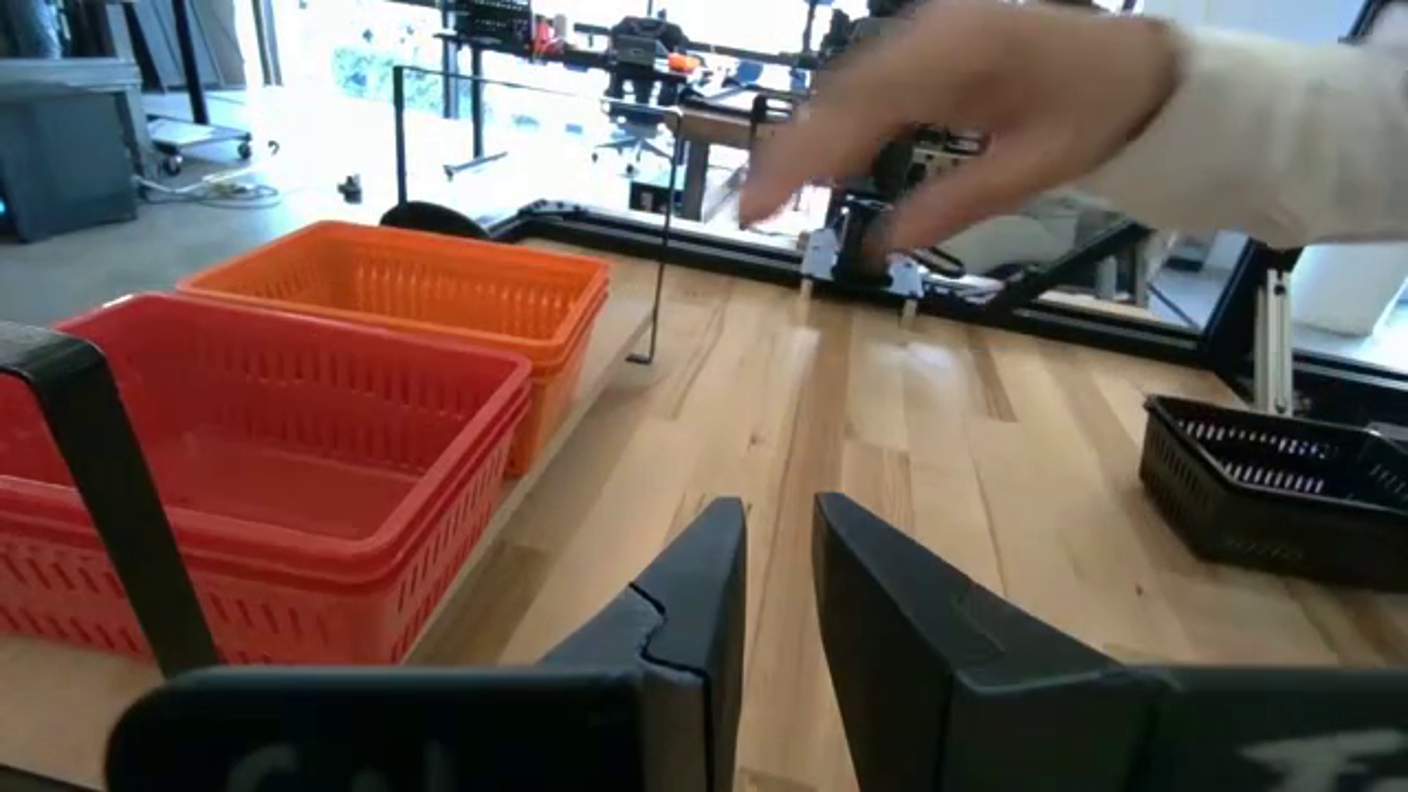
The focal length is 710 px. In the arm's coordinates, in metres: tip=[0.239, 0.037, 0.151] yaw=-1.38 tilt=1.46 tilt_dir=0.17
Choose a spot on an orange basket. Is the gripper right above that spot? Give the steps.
Orange basket: pixel (511, 298)
Spot straight below the gripper: below the picture
Offset right in the picture ~ -0.105 m
Offset up in the picture ~ 0.267 m
Picture right, in the arm's axes = (cos(yaw), sin(yaw)) = (cos(-1.38), sin(-1.38)) = (0.190, -0.982)
Picture up, in the arm's axes = (-sin(yaw), cos(yaw)) = (0.982, 0.190)
Move = offset right * picture right + offset up * picture up = -0.105 * (0.190, -0.982) + 0.267 * (0.982, 0.190) = (0.242, 0.154) m
Target = tip + move = (0.239, 0.037) + (0.242, 0.154) = (0.481, 0.191) m
Distance to move = sqrt(0.242**2 + 0.154**2) = 0.287 m
Lined up (within 0.02 m)? 0.287 >= 0.02, so no
